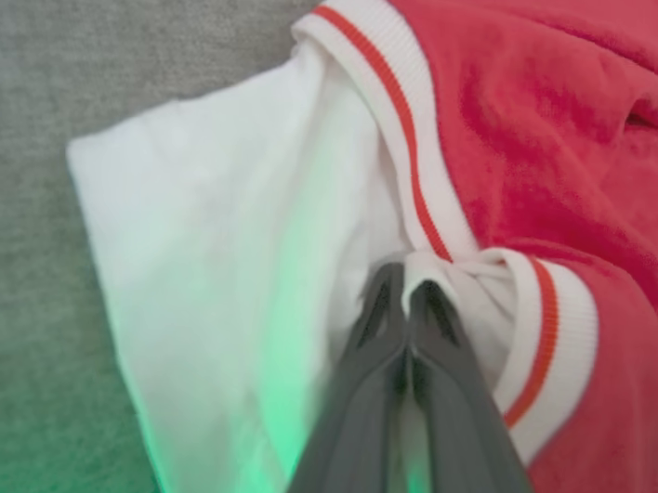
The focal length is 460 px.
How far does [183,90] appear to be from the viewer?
0.108 meters

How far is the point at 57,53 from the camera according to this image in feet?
0.334

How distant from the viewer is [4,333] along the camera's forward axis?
0.087 meters

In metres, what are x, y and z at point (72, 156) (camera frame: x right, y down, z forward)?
(-0.049, -0.018, 0.095)

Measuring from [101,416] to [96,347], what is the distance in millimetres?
12

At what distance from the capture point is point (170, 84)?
10.8 cm

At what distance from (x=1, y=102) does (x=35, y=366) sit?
1.99 inches

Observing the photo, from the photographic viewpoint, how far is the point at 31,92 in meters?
0.098

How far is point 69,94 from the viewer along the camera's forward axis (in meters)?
0.100

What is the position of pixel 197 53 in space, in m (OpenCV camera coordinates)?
(-0.031, -0.047, 0.112)

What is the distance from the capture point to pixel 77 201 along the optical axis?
95 mm

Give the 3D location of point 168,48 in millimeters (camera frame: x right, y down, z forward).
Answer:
(-37, -46, 110)

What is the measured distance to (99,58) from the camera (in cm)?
10.4

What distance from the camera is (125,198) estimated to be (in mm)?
89
